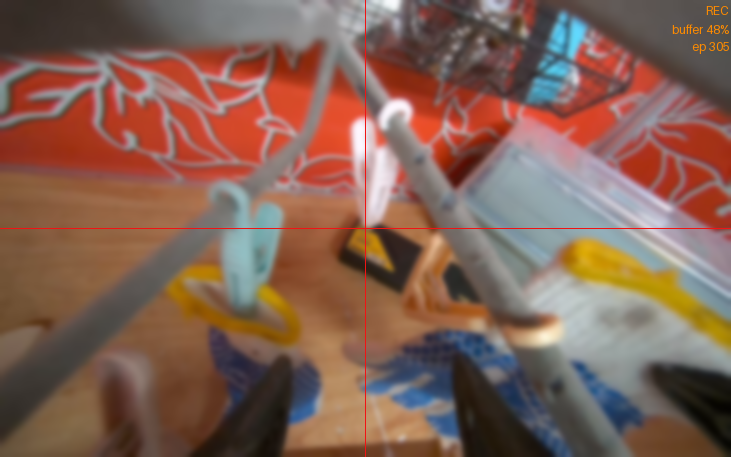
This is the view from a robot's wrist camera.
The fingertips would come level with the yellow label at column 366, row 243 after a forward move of 286 mm.
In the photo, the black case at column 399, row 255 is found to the right of the gripper.
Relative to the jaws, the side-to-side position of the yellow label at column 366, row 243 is 5 mm left.
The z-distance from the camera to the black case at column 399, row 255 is 412 mm.
